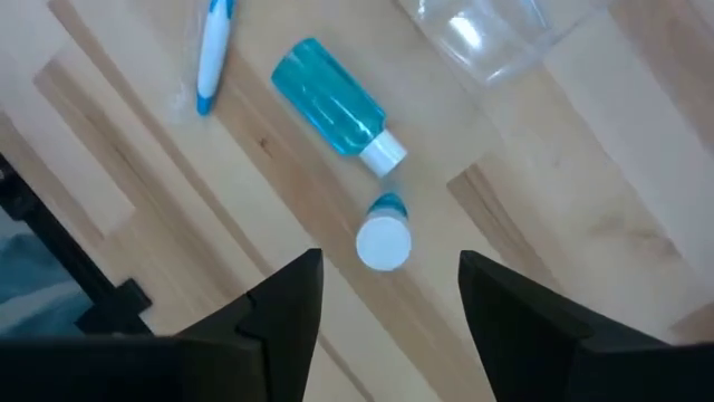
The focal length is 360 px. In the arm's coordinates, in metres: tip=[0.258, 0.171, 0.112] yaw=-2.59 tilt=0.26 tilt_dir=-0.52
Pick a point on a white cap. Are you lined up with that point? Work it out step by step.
White cap: pixel (383, 154)
Spot straight below the gripper: (394, 238)
Gap right in the picture ≈ -0.010 m
Gap up in the picture ≈ 0.032 m
Picture right, in the arm's axes = (cos(yaw), sin(yaw)) = (cos(-2.59), sin(-2.59)) = (-0.852, -0.524)
Picture up, in the arm's axes = (-sin(yaw), cos(yaw)) = (0.524, -0.852)
Move = gap right × picture right + gap up × picture up = -0.010 × (-0.852, -0.524) + 0.032 × (0.524, -0.852) = (0.025, -0.022) m
Goal = tip + move = (0.258, 0.171) + (0.025, -0.022) = (0.283, 0.149) m
Length of the move = √(0.025² + (-0.022)²) = 0.033 m
Lined up (within 0.02 m)? 0.033 ≥ 0.02, so no
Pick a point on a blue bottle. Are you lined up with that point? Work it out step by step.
Blue bottle: pixel (314, 82)
Spot straight below the gripper: (394, 238)
Gap right in the picture ≈ -0.049 m
Gap up in the picture ≈ 0.073 m
Picture right, in the arm's axes = (cos(yaw), sin(yaw)) = (cos(-2.59), sin(-2.59)) = (-0.852, -0.524)
Picture up, in the arm's axes = (-sin(yaw), cos(yaw)) = (0.524, -0.852)
Move = gap right × picture right + gap up × picture up = -0.049 × (-0.852, -0.524) + 0.073 × (0.524, -0.852) = (0.080, -0.037) m
Goal = tip + move = (0.258, 0.171) + (0.080, -0.037) = (0.338, 0.134) m
Length of the move = √(0.080² + (-0.037)²) = 0.088 m
Lined up (within 0.02 m)? 0.088 ≥ 0.02, so no
